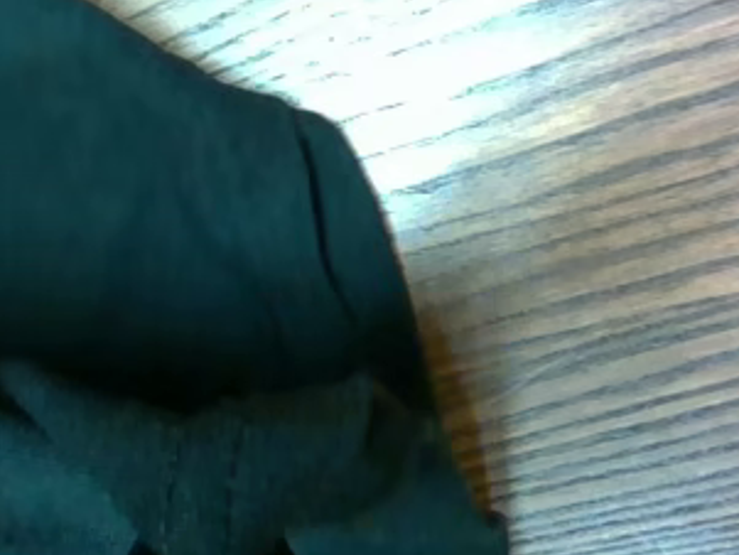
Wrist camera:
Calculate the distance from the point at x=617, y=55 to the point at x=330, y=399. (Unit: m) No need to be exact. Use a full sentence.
The distance from the point at x=617, y=55 to the point at x=330, y=399 is 0.09 metres.

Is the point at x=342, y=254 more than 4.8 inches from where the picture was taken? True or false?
True

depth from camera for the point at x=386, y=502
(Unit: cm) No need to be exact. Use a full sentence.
The distance from the camera to the point at x=386, y=502 is 18 centimetres.

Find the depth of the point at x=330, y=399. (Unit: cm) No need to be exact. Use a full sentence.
The point at x=330, y=399 is at a depth of 18 centimetres.

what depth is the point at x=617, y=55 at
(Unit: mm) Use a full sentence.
The point at x=617, y=55 is at a depth of 168 millimetres.

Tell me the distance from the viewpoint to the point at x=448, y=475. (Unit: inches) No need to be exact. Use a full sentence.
From where the picture was taken, the point at x=448, y=475 is about 7 inches away.

